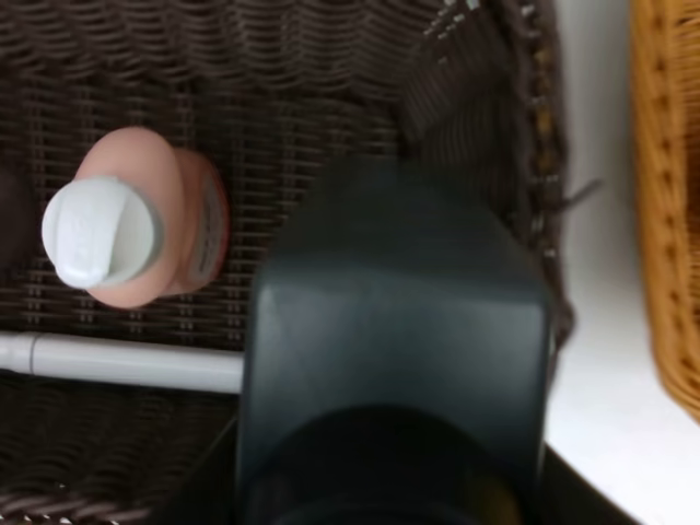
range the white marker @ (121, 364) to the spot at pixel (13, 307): 6 centimetres
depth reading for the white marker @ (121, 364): 26 centimetres
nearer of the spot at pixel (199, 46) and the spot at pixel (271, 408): the spot at pixel (271, 408)
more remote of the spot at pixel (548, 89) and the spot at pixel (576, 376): the spot at pixel (576, 376)
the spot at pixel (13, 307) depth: 28 centimetres
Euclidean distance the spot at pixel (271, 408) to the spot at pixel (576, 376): 23 centimetres
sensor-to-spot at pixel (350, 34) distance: 25 centimetres
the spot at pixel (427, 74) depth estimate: 25 centimetres
